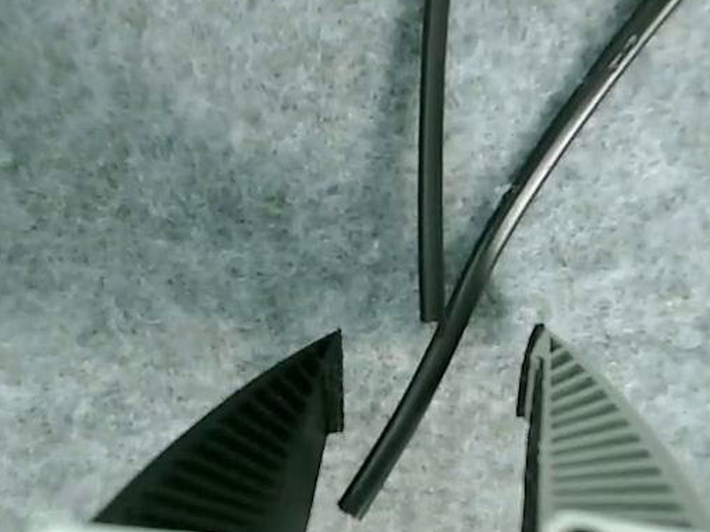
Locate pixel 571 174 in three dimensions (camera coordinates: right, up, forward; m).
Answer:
(0.041, 0.017, 0.119)

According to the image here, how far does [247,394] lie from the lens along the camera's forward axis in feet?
0.35

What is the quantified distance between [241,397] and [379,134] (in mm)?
54

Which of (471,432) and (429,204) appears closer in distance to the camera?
(429,204)

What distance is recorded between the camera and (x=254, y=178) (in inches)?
4.87

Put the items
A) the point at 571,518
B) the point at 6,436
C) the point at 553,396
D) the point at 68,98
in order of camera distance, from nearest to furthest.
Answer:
the point at 571,518 < the point at 553,396 < the point at 68,98 < the point at 6,436

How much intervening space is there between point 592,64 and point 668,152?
0.02 m

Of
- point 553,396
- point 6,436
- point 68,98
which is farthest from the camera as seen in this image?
point 6,436

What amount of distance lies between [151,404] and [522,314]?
0.08 meters

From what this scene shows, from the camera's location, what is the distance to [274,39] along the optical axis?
0.12m

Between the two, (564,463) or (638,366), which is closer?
(564,463)

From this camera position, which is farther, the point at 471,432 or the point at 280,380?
the point at 471,432

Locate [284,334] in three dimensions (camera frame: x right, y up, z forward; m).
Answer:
(-0.015, -0.015, 0.133)

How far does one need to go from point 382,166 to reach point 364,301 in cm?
2.8

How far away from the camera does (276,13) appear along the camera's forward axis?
114 mm

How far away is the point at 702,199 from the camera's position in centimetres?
11.8

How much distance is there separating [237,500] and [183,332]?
54mm

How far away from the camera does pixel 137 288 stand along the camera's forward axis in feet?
0.43

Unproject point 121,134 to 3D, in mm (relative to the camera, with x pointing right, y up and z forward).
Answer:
(-45, 25, 123)

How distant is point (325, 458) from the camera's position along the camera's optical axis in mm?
142

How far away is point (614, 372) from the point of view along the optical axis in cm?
13.1

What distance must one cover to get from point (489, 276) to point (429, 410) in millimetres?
33

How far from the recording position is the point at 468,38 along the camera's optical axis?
0.371 feet
